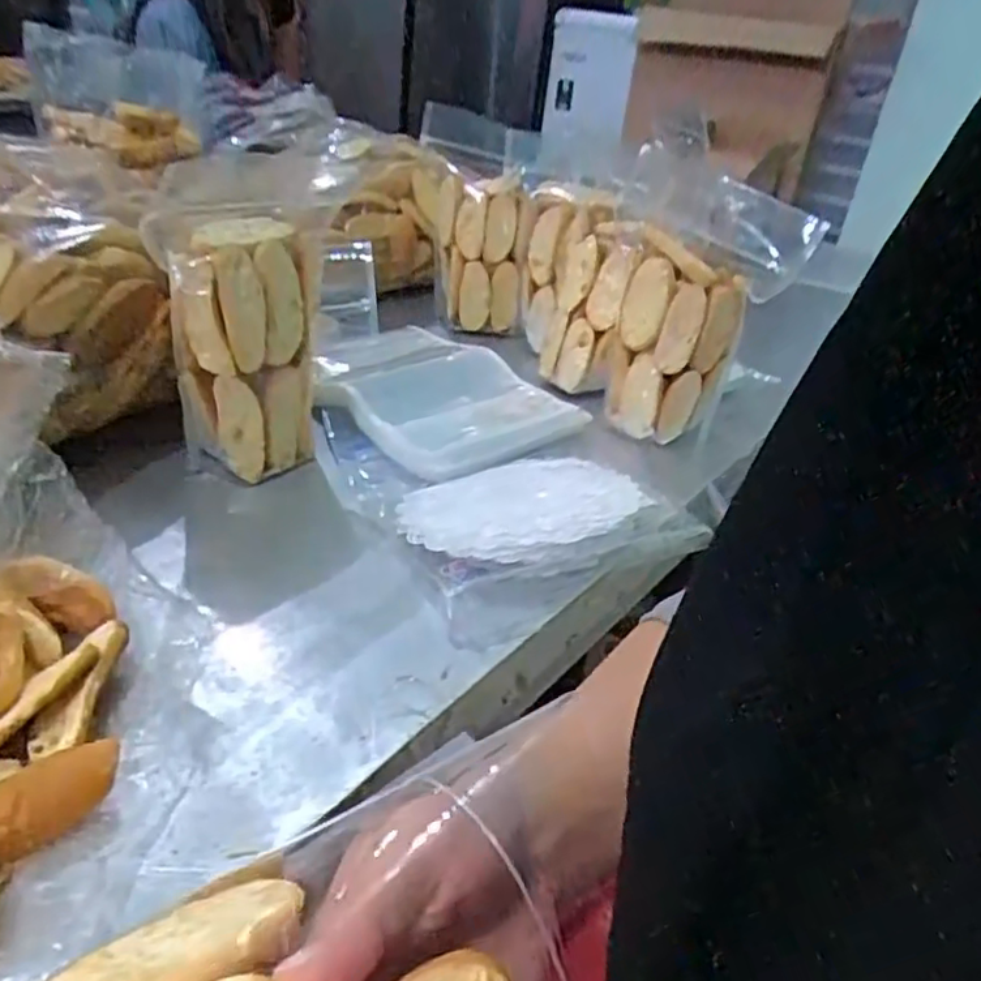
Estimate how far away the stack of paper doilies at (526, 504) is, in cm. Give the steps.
Edge pixels: (410, 543), (630, 477)
Physical size ≈ 19.2 cm
Size in the image = √((630 - 410)² + (543 - 477)²) = 230 px
Focal length ≈ 780 px
Depth = focal length × physical size / size in the image = 780 × 19.2 / 230 = 65.1 cm
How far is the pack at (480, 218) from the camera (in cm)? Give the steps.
Edge pixels: (467, 110), (494, 334)
Physical size ≈ 29.2 cm
Size in the image = √((494 - 467)² + (334 - 110)²) = 226 px
Depth = focal length × physical size / size in the image = 780 × 29.2 / 226 = 100.8 cm
